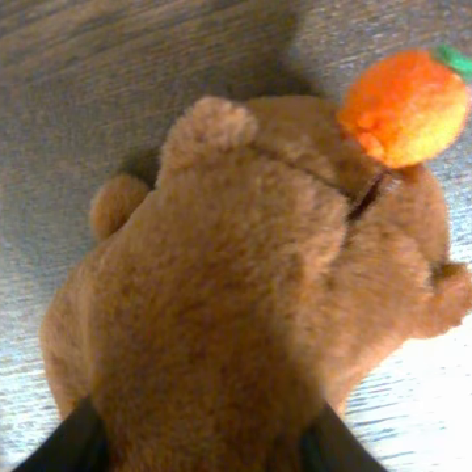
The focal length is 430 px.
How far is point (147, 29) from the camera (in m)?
0.123
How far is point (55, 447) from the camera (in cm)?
6.1
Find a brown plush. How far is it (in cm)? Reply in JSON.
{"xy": [240, 299], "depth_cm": 7.6}
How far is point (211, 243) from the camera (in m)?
0.079
